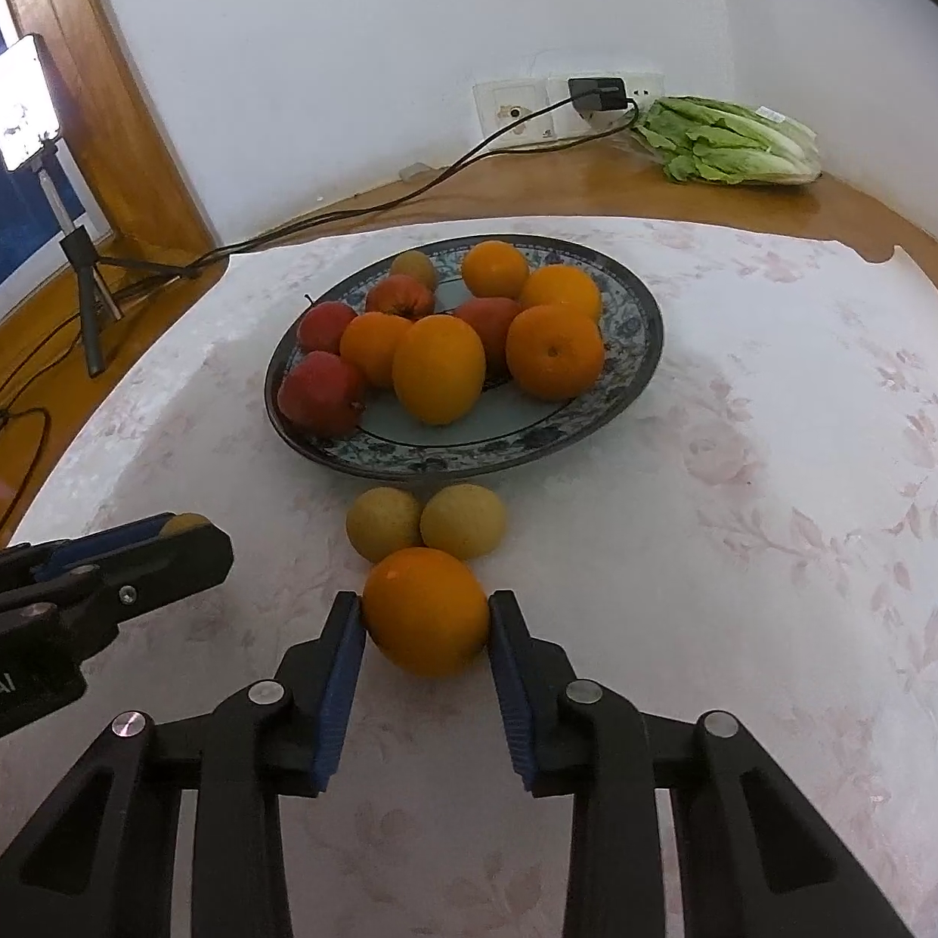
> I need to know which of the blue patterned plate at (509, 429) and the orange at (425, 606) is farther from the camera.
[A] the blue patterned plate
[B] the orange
[A]
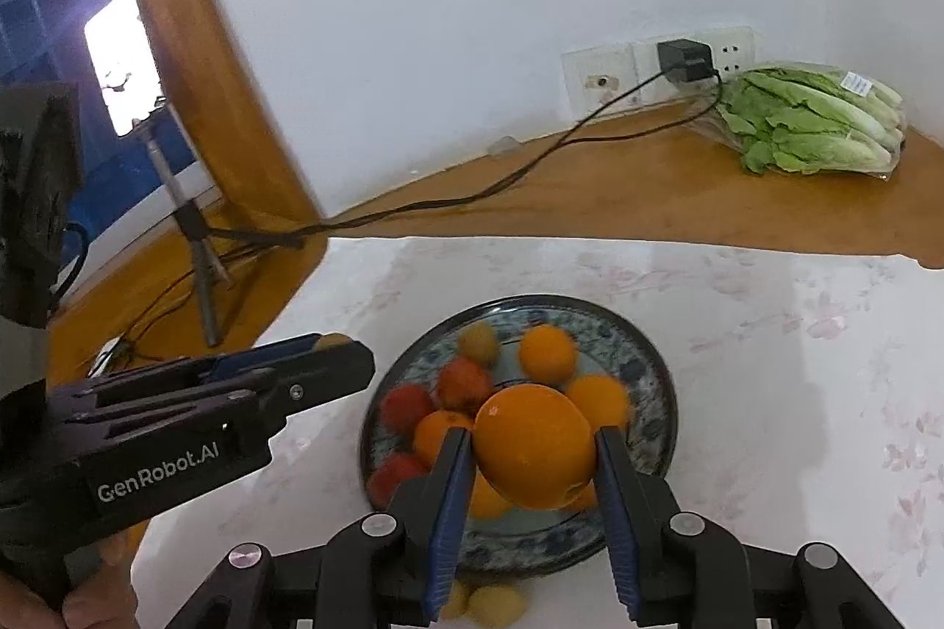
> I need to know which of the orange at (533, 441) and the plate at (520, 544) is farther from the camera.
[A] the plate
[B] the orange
[A]
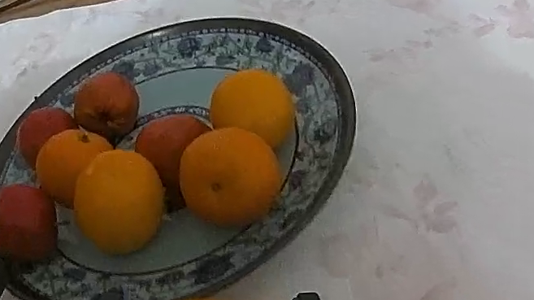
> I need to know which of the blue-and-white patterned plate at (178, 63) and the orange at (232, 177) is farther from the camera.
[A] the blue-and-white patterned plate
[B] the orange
[A]
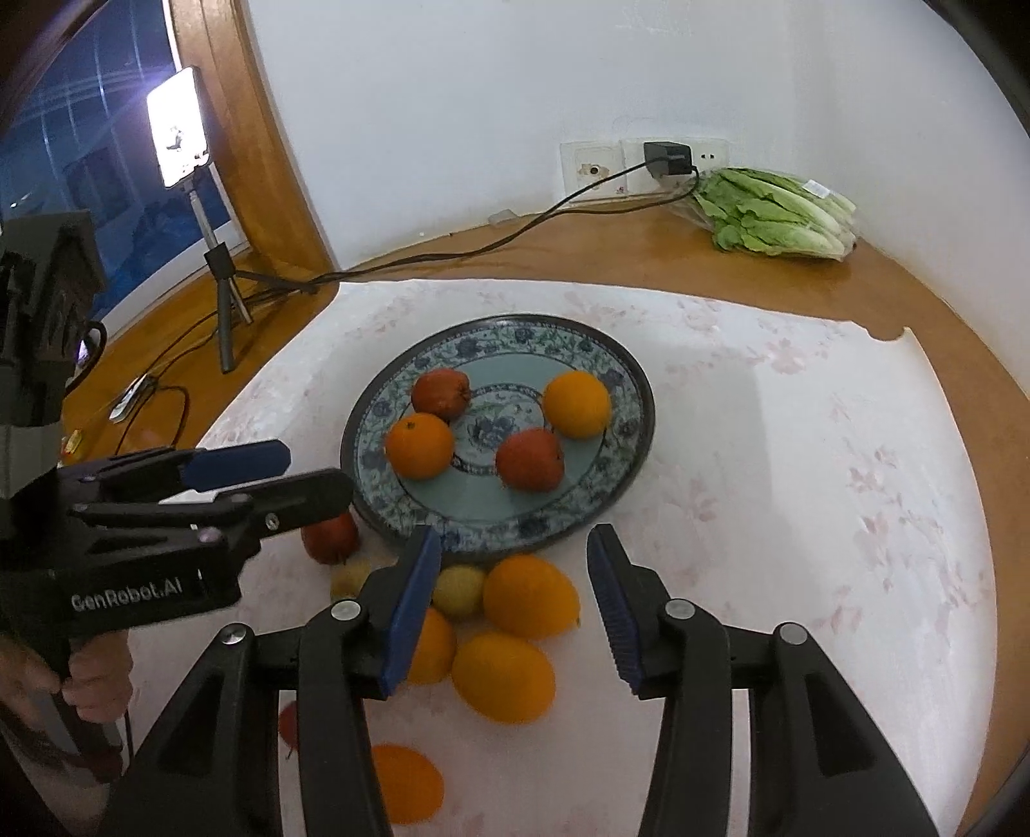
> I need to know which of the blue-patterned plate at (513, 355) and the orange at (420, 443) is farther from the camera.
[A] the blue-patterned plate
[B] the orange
[A]
